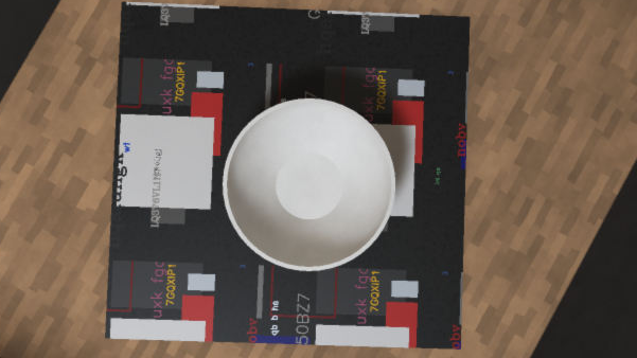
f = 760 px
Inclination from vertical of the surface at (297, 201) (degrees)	90°
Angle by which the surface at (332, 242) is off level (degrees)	50°
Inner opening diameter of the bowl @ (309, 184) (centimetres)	17.4cm
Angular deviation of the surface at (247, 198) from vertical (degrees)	39°
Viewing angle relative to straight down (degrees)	2°
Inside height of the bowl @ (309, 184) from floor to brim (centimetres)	6.6cm
